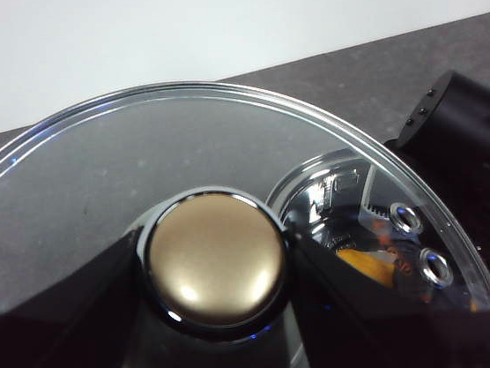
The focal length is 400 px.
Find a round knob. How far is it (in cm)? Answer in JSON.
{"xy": [214, 252], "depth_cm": 10.4}
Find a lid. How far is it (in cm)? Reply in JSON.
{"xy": [58, 199], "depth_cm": 17.0}
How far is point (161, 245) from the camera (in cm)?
10.6
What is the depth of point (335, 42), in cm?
88.2
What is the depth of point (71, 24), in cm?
73.7
